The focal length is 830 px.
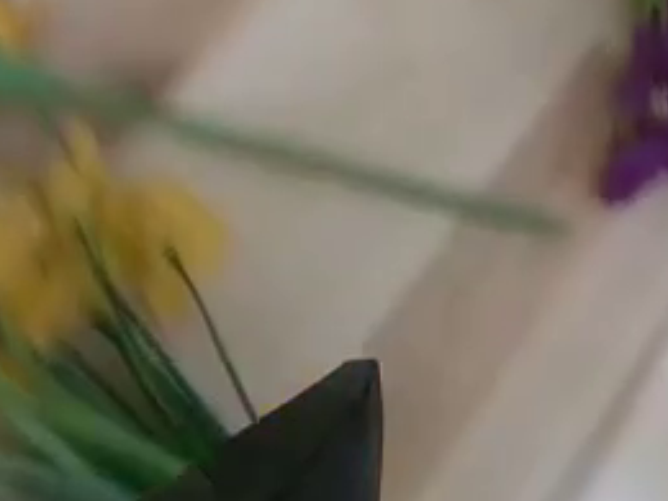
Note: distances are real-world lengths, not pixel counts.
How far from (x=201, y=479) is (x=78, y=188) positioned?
15.7cm

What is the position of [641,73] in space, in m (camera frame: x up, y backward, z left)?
(0.060, -0.269, -0.103)

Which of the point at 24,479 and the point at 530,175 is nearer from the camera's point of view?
the point at 24,479

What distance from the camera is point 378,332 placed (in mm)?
253

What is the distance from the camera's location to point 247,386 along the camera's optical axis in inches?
9.46

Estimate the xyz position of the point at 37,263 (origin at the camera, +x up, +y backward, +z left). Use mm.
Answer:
(-3, -216, 71)

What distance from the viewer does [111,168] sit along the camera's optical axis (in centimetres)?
22.2

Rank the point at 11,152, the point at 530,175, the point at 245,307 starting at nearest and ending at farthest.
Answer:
the point at 11,152 → the point at 245,307 → the point at 530,175

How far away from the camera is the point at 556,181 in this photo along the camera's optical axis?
0.272 metres

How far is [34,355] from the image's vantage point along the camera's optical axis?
0.213 metres

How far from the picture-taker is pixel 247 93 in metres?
0.233

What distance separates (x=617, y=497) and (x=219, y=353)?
0.528 ft

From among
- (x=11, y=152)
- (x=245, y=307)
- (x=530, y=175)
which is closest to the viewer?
(x=11, y=152)

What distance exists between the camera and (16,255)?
0.214m

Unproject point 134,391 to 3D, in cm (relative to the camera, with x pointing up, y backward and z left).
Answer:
(-3.6, -22.3, 4.9)

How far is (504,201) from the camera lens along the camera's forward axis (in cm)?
26.6

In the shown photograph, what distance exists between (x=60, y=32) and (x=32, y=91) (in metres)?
0.016

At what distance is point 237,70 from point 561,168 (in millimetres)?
111

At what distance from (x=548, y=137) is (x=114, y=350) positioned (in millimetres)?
148

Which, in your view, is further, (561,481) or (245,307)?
(561,481)

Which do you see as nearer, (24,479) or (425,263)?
(24,479)

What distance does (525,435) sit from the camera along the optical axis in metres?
0.277

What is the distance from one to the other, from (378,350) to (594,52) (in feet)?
0.408
